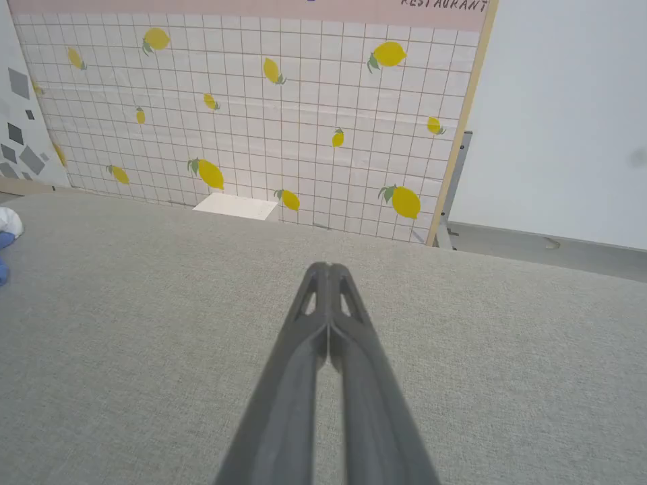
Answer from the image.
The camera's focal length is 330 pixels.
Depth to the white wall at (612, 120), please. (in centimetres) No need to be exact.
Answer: 88
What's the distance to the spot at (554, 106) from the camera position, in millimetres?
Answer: 889
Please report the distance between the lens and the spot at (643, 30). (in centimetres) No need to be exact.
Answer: 76
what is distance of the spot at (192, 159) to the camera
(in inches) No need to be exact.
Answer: 39
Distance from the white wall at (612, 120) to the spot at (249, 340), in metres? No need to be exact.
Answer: 1.10
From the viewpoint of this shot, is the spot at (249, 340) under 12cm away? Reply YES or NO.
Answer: NO
